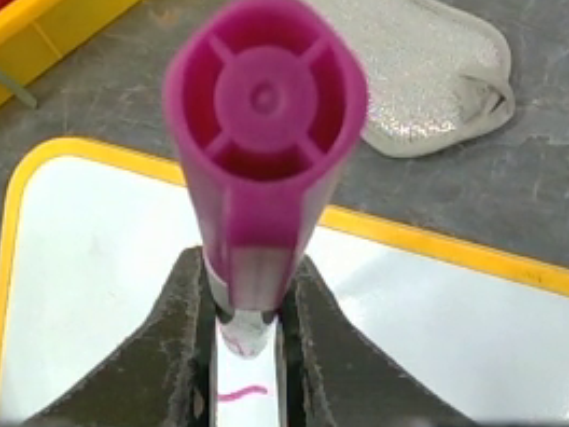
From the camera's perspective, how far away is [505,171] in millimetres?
421

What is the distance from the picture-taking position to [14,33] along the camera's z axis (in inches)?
18.66

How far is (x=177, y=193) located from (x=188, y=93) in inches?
7.56

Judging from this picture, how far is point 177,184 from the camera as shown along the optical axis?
0.25 metres

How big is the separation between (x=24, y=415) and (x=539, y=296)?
16.8 centimetres

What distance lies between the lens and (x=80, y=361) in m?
0.26

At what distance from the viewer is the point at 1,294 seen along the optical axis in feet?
0.90

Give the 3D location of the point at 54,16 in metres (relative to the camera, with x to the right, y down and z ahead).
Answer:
(-0.137, -0.117, 0.492)

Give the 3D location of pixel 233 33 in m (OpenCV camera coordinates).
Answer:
(-0.003, -0.012, 0.055)

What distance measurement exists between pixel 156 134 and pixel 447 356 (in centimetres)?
30.9

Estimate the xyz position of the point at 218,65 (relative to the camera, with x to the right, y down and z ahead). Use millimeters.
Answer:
(-5, -10, 57)

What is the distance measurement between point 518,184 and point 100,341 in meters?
0.24

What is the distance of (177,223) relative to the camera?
249 mm

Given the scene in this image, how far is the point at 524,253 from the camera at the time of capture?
399 millimetres

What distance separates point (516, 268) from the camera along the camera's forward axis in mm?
210

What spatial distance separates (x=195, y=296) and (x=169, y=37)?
0.41m

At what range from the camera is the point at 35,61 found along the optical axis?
1.669 feet
